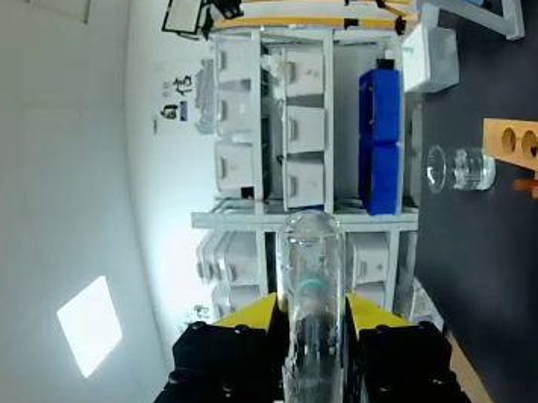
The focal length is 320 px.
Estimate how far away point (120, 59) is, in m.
2.18
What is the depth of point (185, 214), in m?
2.51
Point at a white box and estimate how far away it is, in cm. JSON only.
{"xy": [302, 121], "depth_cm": 174.2}
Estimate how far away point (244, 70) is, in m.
1.78
